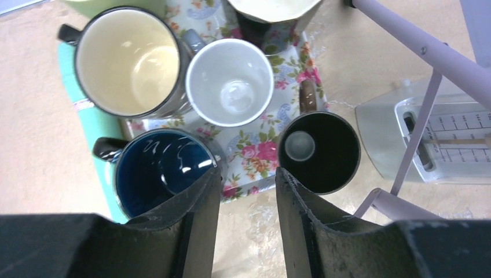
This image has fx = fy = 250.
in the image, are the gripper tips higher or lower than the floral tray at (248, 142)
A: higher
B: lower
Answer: B
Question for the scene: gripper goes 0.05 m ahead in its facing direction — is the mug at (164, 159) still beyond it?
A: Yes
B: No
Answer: A
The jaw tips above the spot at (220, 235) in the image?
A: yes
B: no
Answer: A
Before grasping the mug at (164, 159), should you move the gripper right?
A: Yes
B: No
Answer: B
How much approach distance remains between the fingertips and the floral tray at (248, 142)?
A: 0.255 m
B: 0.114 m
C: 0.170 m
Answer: B
